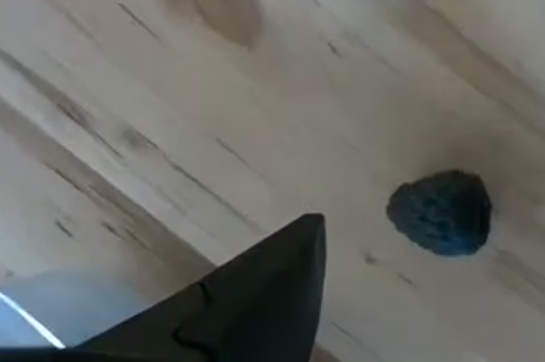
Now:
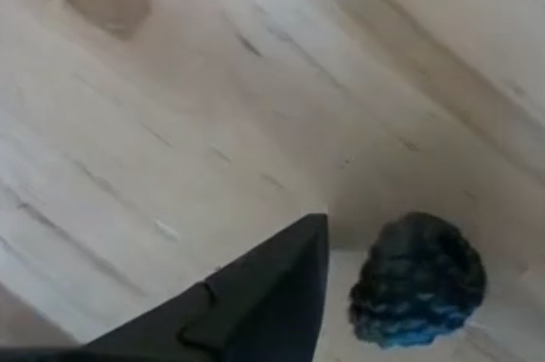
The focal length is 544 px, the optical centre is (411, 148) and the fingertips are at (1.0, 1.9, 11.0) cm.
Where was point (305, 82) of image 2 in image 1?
[374, 74]
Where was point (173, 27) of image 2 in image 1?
[278, 38]
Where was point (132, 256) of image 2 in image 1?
[253, 203]
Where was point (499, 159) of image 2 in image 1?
[515, 123]
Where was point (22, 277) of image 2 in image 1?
[177, 219]
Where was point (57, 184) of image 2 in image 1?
[200, 153]
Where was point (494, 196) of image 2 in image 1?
[513, 150]
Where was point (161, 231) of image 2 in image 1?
[273, 184]
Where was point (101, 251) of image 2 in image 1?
[230, 200]
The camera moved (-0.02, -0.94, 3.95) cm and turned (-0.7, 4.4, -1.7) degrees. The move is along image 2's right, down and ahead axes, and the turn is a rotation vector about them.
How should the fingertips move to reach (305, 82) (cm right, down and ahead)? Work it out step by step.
Same point in image 1: (374, 74)
Lens distortion: small
Corrected for the turn = (374, 74) rotated by (0.7, -4.4, 1.7) degrees = (334, 65)
Disparity in x = 334 − 305 = 29 px
Pixels from centre = 334 − 411 = -77 px
Depth = (focal length × move right − pixels from centre × move ahead) / disparity = (544 × (-0.02) − (-77) × 3.95) / 29 = (-10.88 − (-304.15)) / 29 = 293.27 / 29 = 10.1 cm
Right of the camera = (x − centre x) × depth / focal length = (305 − 411) × 10.1 / 544 = -2.0 cm
Down from the camera = (y − centre y) × depth / focal length = (82 − 148) × 10.1 / 544 = -1.2 cm
Offset = (right, down, depth) − fingertips = (-2.0, -1.2, 10.1) − (1.0, 1.9, 11.0) = (-3.0, -3.1, -0.9) cm
Between the fingers? no
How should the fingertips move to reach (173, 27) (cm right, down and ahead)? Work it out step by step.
Same point in image 1: (278, 38)
Lens distortion: small
Corrected for the turn = (278, 38) rotated by (0.7, -4.4, 1.7) degrees = (236, 24)
Disparity in x = 236 − 173 = 63 px
Pixels from centre = 236 − 411 = -175 px
Depth = (focal length × move right − pixels from centre × move ahead) / disparity = (544 × (-0.02) − (-175) × 3.95) / 63 = (-10.88 − (-691.25)) / 63 = 680.37 / 63 = 10.8 cm
Right of the camera = (x − centre x) × depth / focal length = (173 − 411) × 10.8 / 544 = -4.7 cm
Down from the camera = (y − centre y) × depth / focal length = (27 − 148) × 10.8 / 544 = -2.4 cm
Offset = (right, down, depth) − fingertips = (-4.7, -2.4, 10.8) − (1.0, 1.9, 11.0) = (-5.7, -4.3, -0.2) cm
Between the fingers? no
